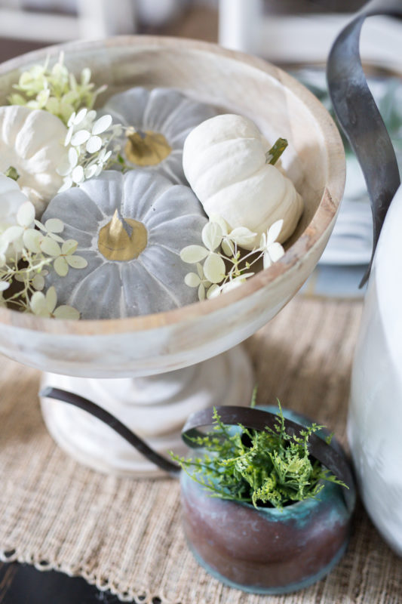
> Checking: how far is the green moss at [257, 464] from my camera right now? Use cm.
55.4
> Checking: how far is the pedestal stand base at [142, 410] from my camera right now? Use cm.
67.2
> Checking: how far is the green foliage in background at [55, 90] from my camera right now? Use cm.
61.2
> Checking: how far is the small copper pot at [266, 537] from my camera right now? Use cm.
55.3
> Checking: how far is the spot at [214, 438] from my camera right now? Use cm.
57.4
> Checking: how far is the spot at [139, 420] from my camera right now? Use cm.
66.6
